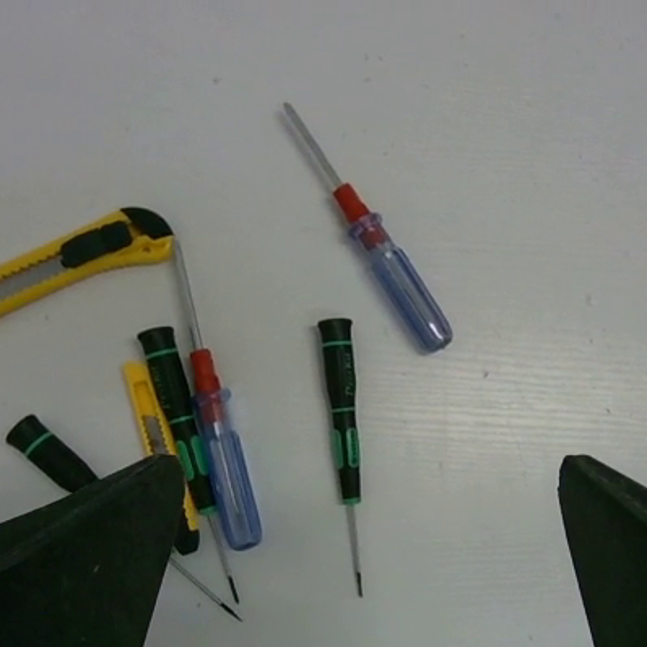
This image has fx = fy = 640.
State whether the yellow utility knife at (132, 236) lies to the right or left of the black-and-green screwdriver at (337, 345) as seen in the image.
left
Which sideways direction, as seen in the image, moves the gripper away from the black-and-green handle at (156, 340)?
right
Going by the picture alone, is the yellow utility knife at (132, 236) up or down from the black-and-green handle at (156, 340)? One word.
up
Tell me whether the yellow utility knife at (132, 236) needs to go down or up in the image to reach the black-and-green screwdriver at (337, 345).
down
